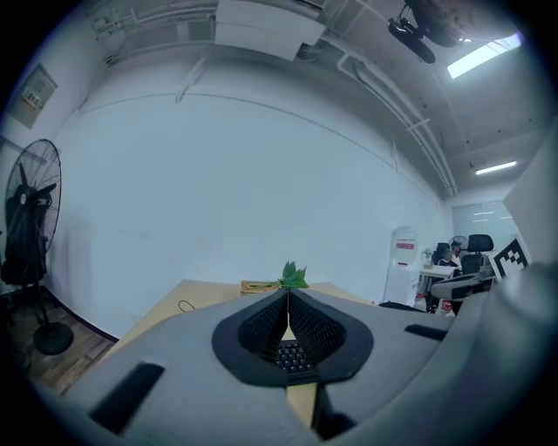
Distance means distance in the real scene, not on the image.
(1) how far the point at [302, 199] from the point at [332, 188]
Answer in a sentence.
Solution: The Euclidean distance from the point at [302, 199] to the point at [332, 188] measures 29.2 centimetres.
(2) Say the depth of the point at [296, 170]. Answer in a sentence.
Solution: The scene depth at the point at [296, 170] is 90.7 centimetres.
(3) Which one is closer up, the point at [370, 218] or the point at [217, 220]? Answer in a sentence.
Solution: Of the point at [217, 220] and the point at [370, 218], the one nearer the lens is the point at [217, 220].
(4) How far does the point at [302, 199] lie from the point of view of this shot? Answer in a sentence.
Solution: Seen from the camera, the point at [302, 199] lies at a depth of 90.5 centimetres.
